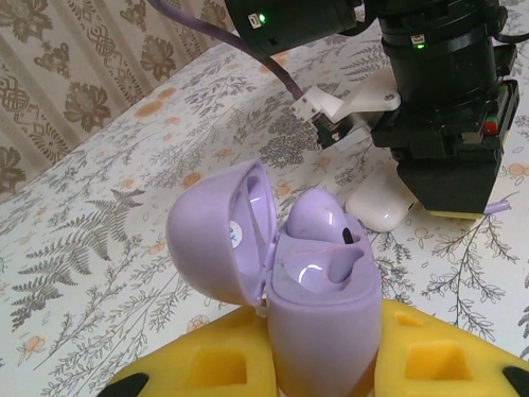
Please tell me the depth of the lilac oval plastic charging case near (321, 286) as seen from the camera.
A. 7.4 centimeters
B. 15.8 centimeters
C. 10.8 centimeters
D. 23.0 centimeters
A. 7.4 centimeters
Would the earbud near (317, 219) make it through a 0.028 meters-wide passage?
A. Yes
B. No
A. Yes
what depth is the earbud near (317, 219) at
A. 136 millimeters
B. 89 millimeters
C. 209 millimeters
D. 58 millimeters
B. 89 millimeters
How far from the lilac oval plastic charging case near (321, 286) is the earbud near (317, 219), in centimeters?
1.8 centimeters
